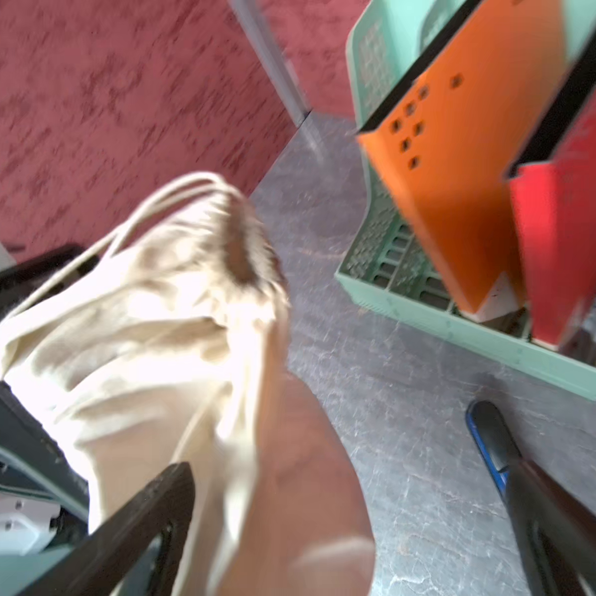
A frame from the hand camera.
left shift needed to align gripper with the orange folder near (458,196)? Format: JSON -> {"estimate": false}
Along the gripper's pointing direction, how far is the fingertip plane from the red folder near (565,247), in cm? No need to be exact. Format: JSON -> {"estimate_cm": 15}
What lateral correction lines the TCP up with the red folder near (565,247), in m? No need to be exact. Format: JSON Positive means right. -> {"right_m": 0.15}
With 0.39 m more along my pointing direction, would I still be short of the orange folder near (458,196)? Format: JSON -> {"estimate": false}
